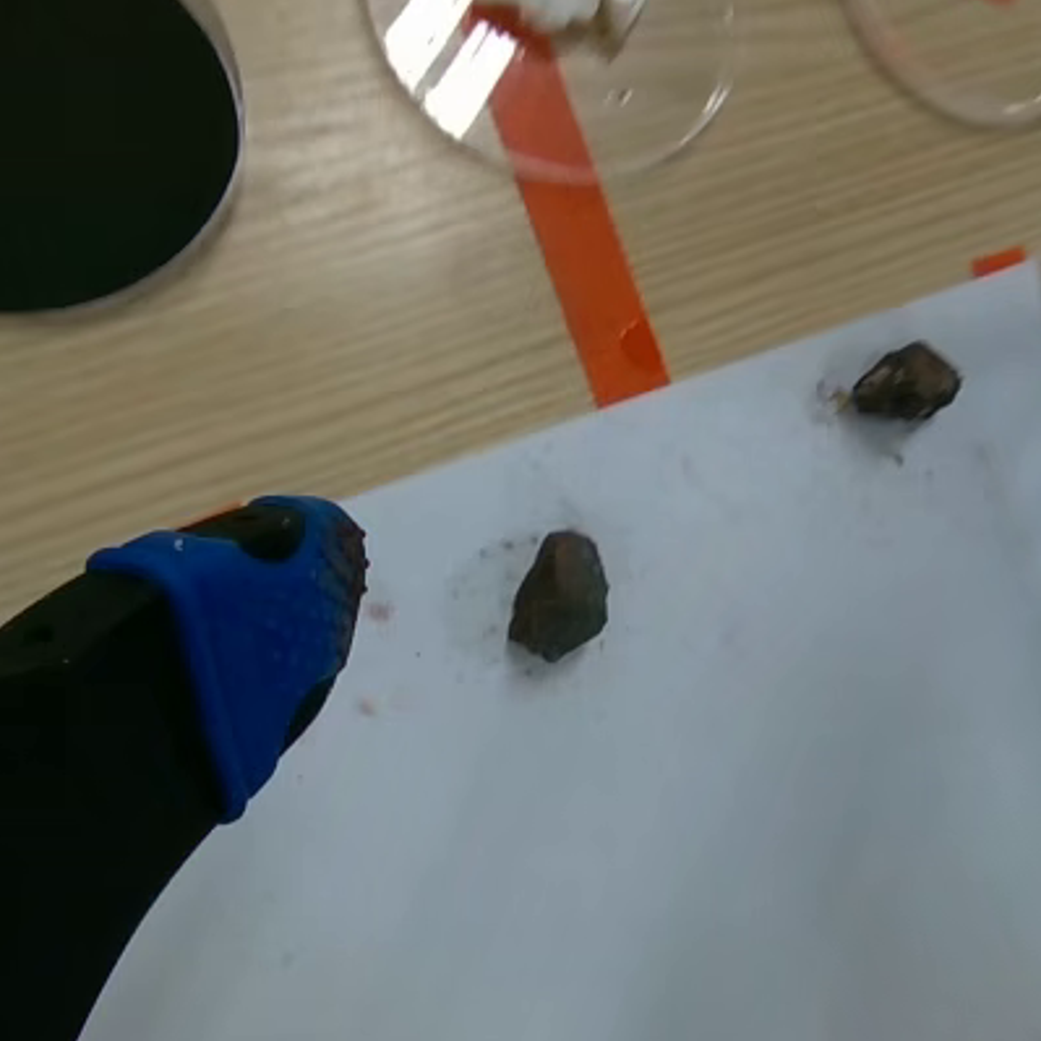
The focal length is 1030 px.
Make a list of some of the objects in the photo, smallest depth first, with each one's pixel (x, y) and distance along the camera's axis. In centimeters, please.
1. brown rock: [559, 606]; 22.0 cm
2. brown rock: [911, 382]; 25.2 cm

